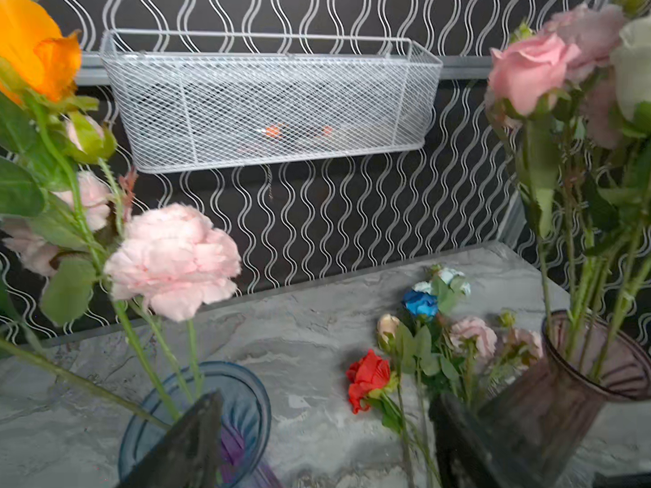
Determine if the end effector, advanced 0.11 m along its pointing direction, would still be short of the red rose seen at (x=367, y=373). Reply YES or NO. YES
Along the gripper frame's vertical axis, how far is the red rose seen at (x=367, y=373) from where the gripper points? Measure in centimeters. 26.1 cm down
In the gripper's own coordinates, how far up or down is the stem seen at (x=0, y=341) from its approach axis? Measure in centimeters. 2.5 cm down
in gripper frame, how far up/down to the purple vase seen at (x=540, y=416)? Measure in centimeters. 20.8 cm down
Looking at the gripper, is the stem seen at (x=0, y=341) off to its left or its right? Left
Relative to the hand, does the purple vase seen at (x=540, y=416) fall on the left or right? Right
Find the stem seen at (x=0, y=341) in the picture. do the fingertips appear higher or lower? Lower
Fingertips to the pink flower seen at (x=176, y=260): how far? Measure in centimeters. 12.6 cm
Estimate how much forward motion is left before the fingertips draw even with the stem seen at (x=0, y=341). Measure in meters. 0.064 m
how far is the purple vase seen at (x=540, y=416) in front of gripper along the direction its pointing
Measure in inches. 6.0 in
